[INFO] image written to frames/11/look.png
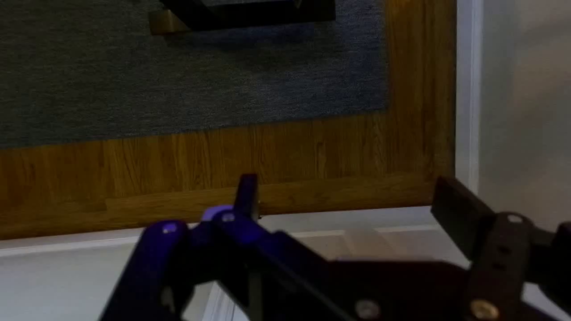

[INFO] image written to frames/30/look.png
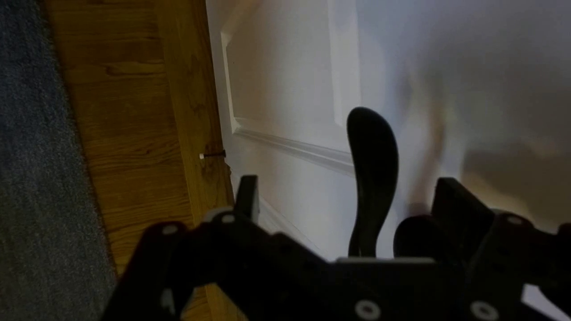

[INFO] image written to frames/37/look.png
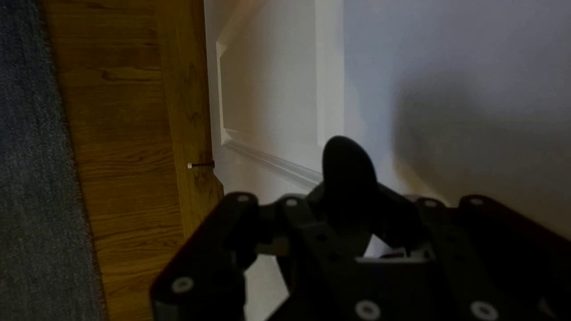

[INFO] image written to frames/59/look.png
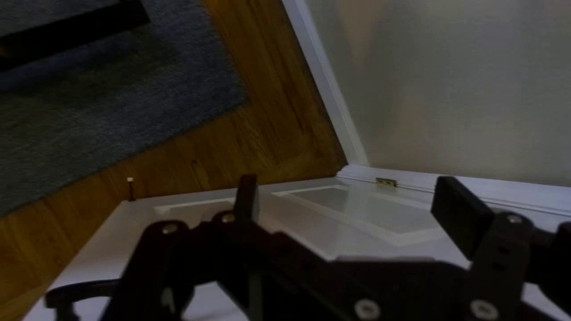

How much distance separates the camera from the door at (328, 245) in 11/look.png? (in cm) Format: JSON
{"value_cm": 108}

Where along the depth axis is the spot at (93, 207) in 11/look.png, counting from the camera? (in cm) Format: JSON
{"value_cm": 137}

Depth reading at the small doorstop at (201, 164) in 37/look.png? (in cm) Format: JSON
{"value_cm": 105}

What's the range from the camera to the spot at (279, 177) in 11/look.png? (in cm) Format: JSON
{"value_cm": 139}

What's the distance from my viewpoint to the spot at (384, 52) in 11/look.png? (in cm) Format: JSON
{"value_cm": 132}

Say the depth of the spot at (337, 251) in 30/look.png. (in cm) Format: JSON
{"value_cm": 38}

